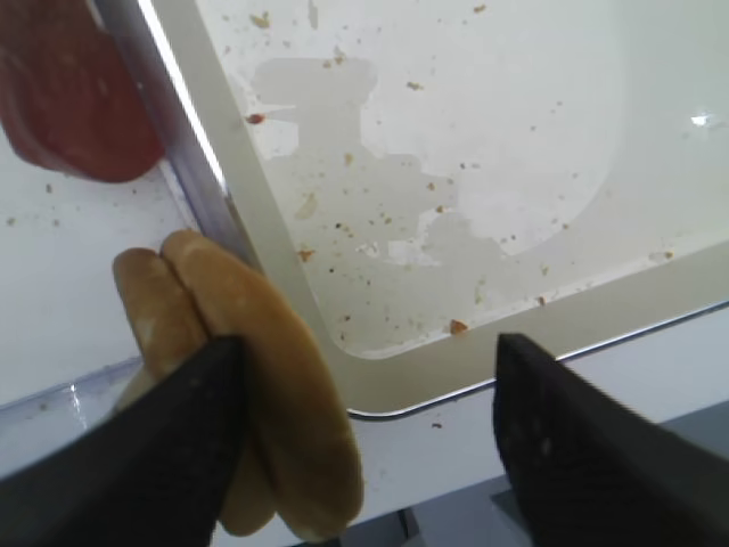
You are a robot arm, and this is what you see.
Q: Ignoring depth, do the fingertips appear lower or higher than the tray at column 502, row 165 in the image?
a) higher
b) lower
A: b)
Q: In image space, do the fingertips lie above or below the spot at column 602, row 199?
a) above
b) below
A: b)
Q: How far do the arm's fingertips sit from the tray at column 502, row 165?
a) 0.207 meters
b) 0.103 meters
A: b)
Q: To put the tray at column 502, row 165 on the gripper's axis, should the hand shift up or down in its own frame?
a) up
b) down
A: a)
